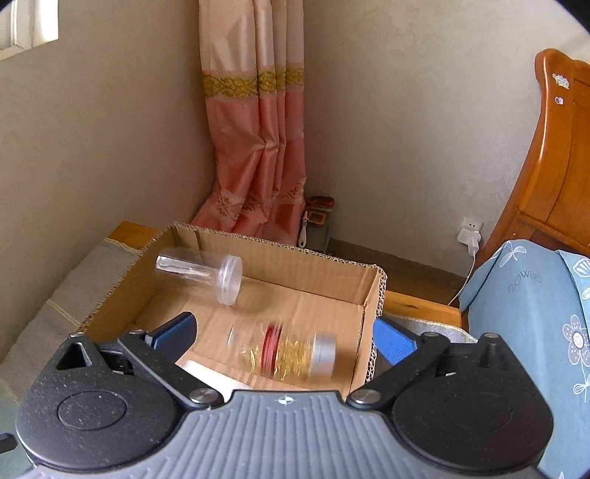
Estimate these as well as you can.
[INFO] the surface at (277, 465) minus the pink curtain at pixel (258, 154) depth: -59.4 cm
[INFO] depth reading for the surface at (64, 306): 28.9 cm
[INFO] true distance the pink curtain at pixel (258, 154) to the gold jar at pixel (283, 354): 52.3 cm
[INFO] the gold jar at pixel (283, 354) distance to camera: 22.5 cm
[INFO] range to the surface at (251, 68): 46.9 cm
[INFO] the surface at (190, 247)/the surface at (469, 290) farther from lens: the surface at (469, 290)
